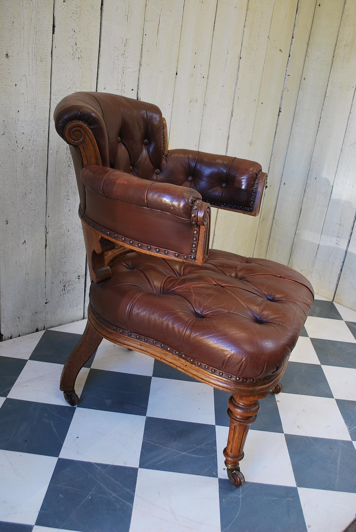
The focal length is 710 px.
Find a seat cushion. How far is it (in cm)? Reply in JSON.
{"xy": [209, 308], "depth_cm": 178.7}
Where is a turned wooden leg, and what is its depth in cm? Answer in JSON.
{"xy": [238, 434], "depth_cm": 182.2}
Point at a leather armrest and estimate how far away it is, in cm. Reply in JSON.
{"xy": [147, 214], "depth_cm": 167.0}
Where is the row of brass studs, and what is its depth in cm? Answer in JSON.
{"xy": [176, 352], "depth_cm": 177.0}
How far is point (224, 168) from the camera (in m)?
2.147
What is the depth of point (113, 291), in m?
1.841
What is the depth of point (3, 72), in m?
2.063
